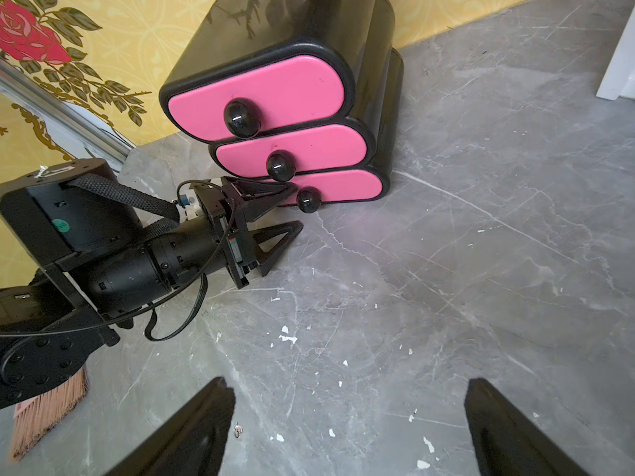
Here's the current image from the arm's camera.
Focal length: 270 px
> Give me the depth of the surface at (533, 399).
18.9 centimeters
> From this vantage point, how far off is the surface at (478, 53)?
36.0 centimeters
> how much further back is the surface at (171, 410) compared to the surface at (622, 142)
10.0 centimeters
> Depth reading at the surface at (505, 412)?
7.0 centimeters
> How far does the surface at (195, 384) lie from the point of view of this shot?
33.1 centimeters
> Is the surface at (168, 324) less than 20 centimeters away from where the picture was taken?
no
